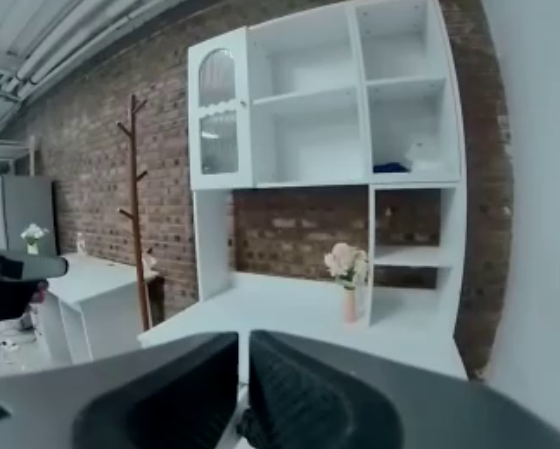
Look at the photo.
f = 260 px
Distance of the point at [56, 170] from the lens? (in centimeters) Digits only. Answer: 207.3
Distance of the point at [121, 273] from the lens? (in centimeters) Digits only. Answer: 153.9
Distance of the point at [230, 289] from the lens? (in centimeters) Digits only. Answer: 129.0
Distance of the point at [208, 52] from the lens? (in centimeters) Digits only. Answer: 94.7
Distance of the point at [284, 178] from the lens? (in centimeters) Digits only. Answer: 117.1
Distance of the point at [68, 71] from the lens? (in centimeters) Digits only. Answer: 185.5
